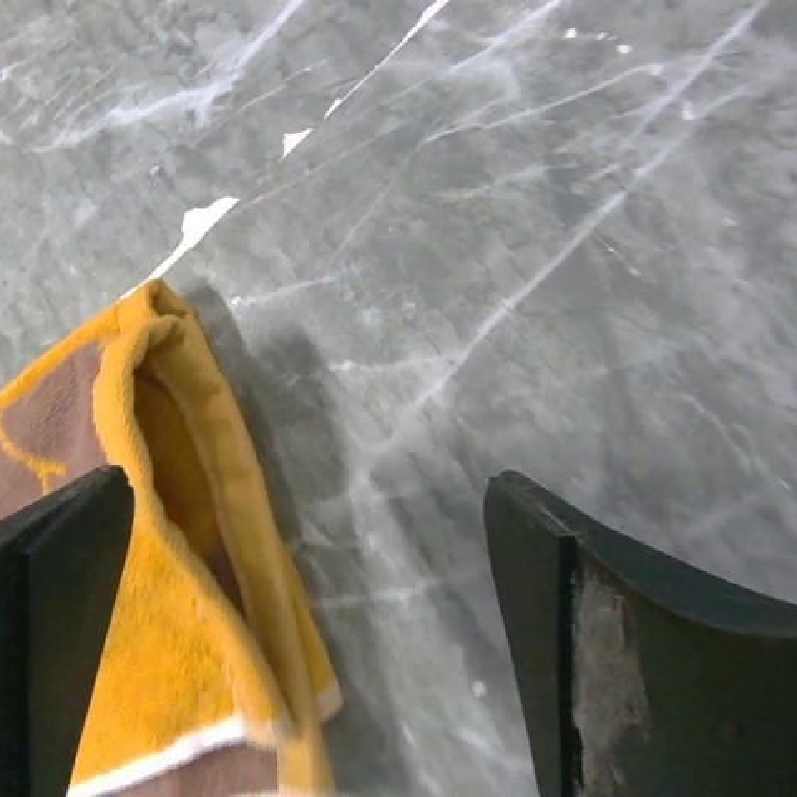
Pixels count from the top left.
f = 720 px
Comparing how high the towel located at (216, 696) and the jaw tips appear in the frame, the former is lower.
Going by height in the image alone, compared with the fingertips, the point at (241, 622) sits lower.
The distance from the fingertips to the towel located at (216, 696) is 2.7 in.
